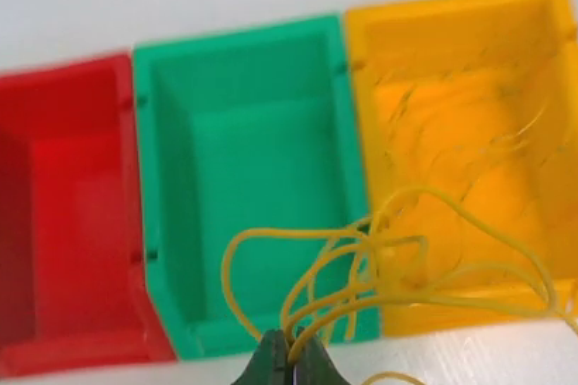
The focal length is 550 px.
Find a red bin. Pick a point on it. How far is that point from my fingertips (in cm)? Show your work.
Where the fingertips would meet: pixel (291, 341), depth ≈ 14.9 cm
Red bin: pixel (42, 268), depth ≈ 37.7 cm
Ahead = object depth - fingertip depth = 37.7 - 14.9 = 22.8 cm
Right of the fingertips ≈ -17.3 cm
Down from the fingertips ≈ -2.3 cm
Distance = √(ahead² + right² + down²) = √(22.8² + (-17.3)² + (-2.3)²) = 28.7 cm
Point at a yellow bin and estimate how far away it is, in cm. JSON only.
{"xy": [474, 107], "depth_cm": 35.5}
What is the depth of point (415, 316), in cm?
30.9
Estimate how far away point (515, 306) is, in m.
0.31
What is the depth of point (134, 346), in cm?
32.2
